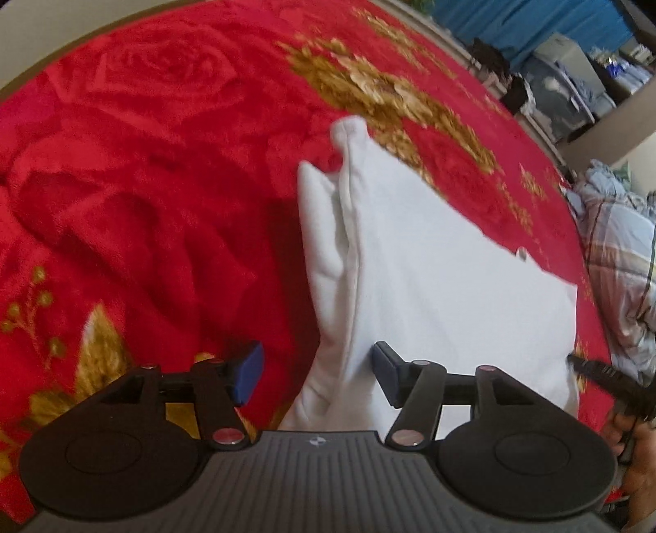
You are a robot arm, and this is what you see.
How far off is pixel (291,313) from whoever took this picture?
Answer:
18 cm
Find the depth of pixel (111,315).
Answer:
13 cm
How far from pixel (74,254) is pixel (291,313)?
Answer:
14 cm
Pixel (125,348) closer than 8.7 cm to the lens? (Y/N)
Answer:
N
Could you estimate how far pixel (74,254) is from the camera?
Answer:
13 cm
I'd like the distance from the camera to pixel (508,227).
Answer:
43 cm
